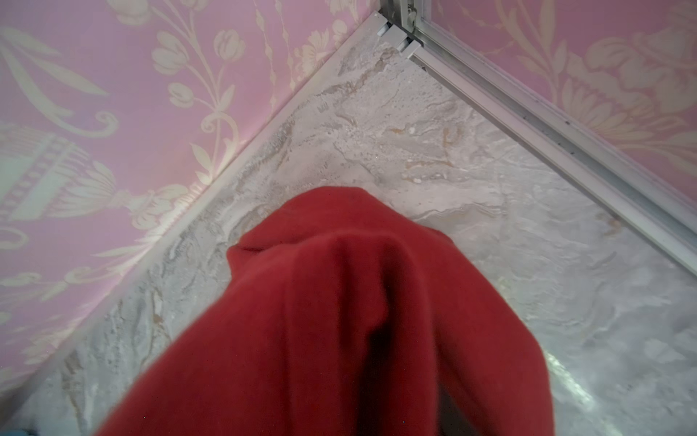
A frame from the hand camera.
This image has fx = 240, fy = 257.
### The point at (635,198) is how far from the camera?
Estimated at 190 mm.

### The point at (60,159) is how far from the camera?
Estimated at 177 mm.

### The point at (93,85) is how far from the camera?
Estimated at 161 mm.

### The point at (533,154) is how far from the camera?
Estimated at 174 mm.

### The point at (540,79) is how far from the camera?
Estimated at 213 mm.

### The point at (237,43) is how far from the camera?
Estimated at 199 mm.

